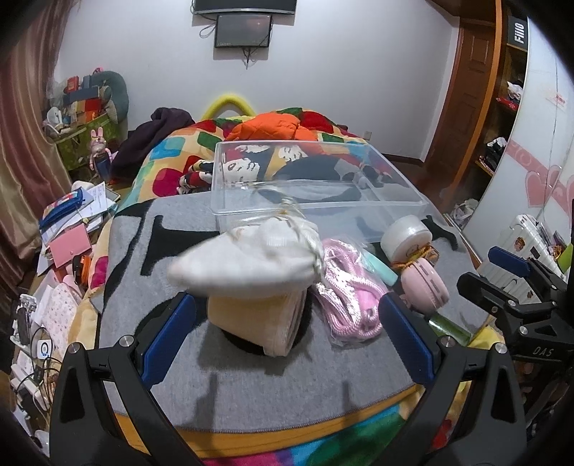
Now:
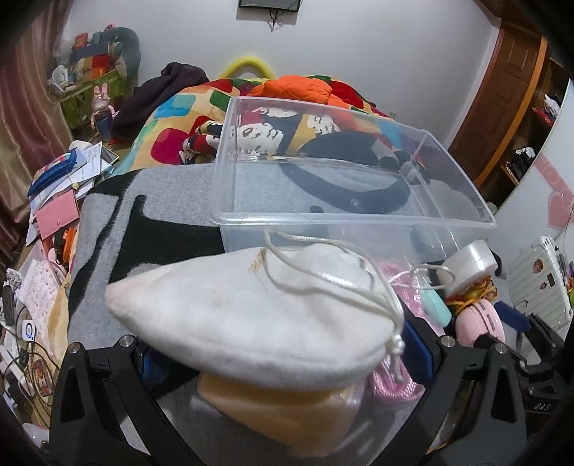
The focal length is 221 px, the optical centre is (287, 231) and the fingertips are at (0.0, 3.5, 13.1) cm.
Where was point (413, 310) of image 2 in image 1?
[356, 272]
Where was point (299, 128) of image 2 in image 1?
[272, 159]
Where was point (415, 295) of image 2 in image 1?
[357, 260]
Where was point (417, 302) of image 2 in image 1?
[359, 265]
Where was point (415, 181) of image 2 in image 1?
[365, 186]
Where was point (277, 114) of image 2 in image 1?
[254, 150]
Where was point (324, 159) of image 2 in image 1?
[292, 180]
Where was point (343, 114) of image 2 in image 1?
[308, 144]
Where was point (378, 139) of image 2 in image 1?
[342, 159]
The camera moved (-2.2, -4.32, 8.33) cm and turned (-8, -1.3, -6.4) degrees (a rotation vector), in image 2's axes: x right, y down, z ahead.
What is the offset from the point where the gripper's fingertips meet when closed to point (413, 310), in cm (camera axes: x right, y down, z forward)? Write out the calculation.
In image 1: (356, 272)
Lens distortion: too large to triangulate
Depth ≈ 14.3 cm
Right of the camera ≈ 9.8 cm
Down from the camera ≈ 6.1 cm
From the fingertips = (right, down, depth) - fingertips = (9.8, 6.1, 14.3) - (0.0, 3.5, 13.1) = (9.8, 2.6, 1.2) cm
Between the fingers? no
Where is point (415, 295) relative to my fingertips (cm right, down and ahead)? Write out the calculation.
In image 1: (357, 260)
Lens distortion: too large to triangulate
Depth ≈ 14.8 cm
Right of the camera ≈ 10.1 cm
Down from the camera ≈ 5.1 cm
From the fingertips = (right, down, depth) - fingertips = (10.1, 5.1, 14.8) - (0.0, 3.5, 13.1) = (10.1, 1.6, 1.7) cm
Between the fingers? no
